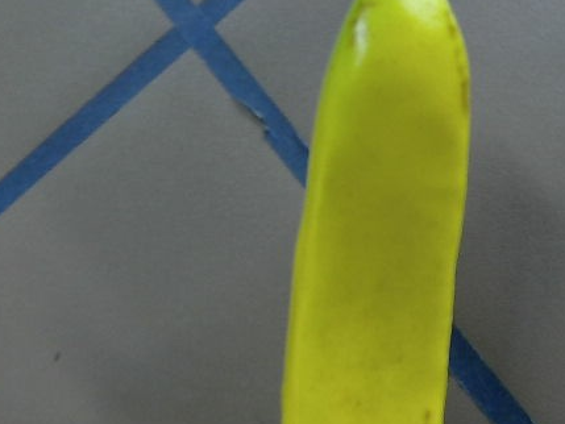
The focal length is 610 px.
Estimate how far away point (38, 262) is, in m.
0.222
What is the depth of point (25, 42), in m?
0.230
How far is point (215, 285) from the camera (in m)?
0.208
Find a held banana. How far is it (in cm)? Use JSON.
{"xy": [378, 295], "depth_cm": 12.5}
